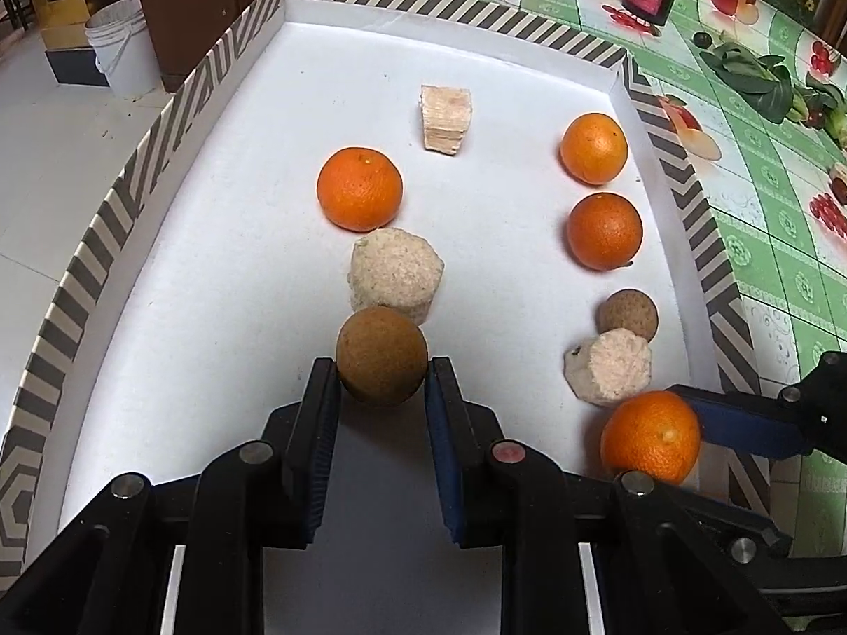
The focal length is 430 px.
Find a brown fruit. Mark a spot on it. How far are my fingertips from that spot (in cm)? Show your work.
Where the fingertips would meet: at (380, 371), depth ≈ 13.1 cm
Brown fruit: at (380, 348), depth ≈ 10.9 cm
Ahead = object depth - fingertip depth = 10.9 - 13.1 = -2.2 cm
Right of the fingertips ≈ 0.0 cm
Down from the fingertips ≈ -1.2 cm
Straight-line distance = √(ahead² + right² + down²) = √((-2.2)² + 0.0² + (-1.2)²) = 2.5 cm
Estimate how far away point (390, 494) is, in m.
0.111
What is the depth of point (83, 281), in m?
0.102
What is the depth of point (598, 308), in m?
0.151
